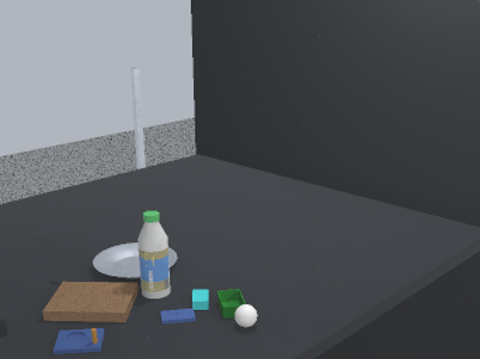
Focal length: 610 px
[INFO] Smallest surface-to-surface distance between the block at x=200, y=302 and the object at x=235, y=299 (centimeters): 1.8
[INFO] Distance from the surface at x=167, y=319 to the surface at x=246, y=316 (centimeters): 14.5
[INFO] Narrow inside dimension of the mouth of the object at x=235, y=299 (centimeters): 3.9
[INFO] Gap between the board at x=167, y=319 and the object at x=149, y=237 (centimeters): 6.5
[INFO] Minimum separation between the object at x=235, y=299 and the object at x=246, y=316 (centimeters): 1.2
